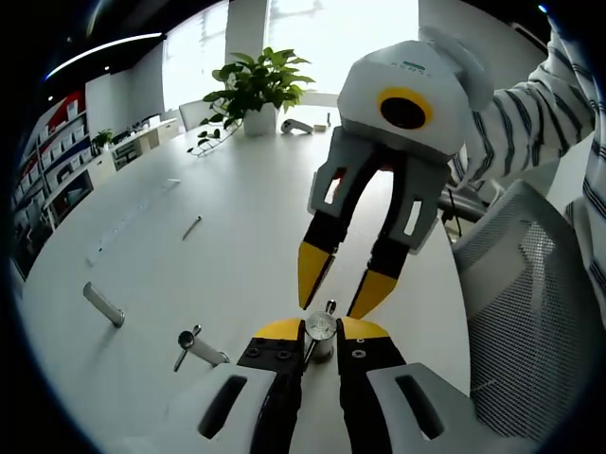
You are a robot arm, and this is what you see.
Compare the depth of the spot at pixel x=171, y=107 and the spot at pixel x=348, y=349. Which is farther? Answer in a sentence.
My answer is the spot at pixel x=171, y=107.
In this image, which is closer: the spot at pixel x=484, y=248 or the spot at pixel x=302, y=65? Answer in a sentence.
That's the spot at pixel x=484, y=248.
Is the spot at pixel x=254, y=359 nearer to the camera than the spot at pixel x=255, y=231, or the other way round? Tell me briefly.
The spot at pixel x=254, y=359, I think.
